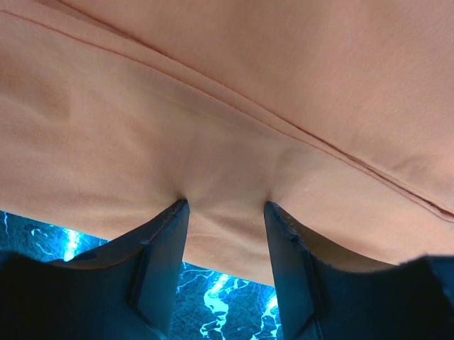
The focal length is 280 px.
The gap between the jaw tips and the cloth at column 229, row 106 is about 55 millimetres.
